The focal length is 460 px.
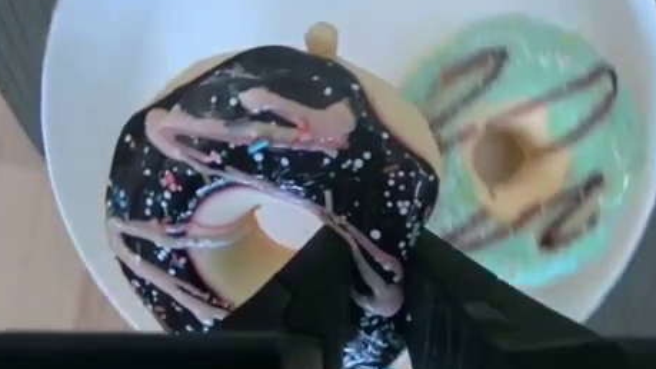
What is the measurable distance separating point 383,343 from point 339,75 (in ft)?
0.187

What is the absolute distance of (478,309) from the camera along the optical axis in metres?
0.066

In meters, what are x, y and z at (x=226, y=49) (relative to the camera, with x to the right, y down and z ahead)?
(-0.036, -0.048, 0.162)

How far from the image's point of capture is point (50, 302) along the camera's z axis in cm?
18.3

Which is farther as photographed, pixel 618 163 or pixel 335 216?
pixel 618 163

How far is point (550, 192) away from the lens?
13.7cm

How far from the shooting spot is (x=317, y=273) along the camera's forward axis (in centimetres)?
7.8

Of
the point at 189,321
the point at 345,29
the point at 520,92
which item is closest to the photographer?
the point at 189,321

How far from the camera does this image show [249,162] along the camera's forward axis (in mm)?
91

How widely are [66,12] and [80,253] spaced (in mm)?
76

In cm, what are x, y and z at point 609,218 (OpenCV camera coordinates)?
(8.3, 1.0, 13.7)

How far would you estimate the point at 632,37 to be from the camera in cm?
14.2

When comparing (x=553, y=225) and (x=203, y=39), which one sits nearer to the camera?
(x=553, y=225)

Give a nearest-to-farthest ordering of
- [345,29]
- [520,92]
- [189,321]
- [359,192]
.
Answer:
[359,192] → [189,321] → [520,92] → [345,29]

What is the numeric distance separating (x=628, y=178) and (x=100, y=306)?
0.191 metres

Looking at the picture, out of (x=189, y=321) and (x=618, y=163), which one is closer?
(x=189, y=321)

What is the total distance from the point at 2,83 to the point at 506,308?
0.620 ft

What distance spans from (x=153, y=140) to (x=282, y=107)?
0.098ft

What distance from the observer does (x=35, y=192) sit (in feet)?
0.581

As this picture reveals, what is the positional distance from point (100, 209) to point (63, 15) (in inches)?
2.41

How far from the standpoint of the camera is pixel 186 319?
0.109 m

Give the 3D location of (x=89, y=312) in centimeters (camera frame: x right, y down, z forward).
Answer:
(-9.4, 5.1, 18.3)

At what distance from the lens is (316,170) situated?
0.290 feet
